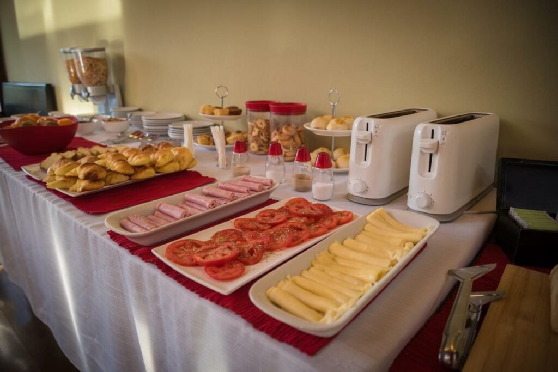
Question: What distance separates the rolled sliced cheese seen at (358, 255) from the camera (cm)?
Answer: The rolled sliced cheese seen at (358, 255) has a depth from the camera of 69.1 cm.

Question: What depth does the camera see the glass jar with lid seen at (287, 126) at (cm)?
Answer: From the viewpoint of this photo, the glass jar with lid seen at (287, 126) is 137.0 cm away.

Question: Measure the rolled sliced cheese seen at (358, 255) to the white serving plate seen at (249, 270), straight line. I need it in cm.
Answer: The distance separating the rolled sliced cheese seen at (358, 255) and the white serving plate seen at (249, 270) is roughly 17.5 cm.

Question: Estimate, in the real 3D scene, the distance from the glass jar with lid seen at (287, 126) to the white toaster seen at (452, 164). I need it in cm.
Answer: The distance separating the glass jar with lid seen at (287, 126) and the white toaster seen at (452, 164) is roughly 61.1 cm.

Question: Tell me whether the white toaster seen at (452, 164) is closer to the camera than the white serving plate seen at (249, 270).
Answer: No.

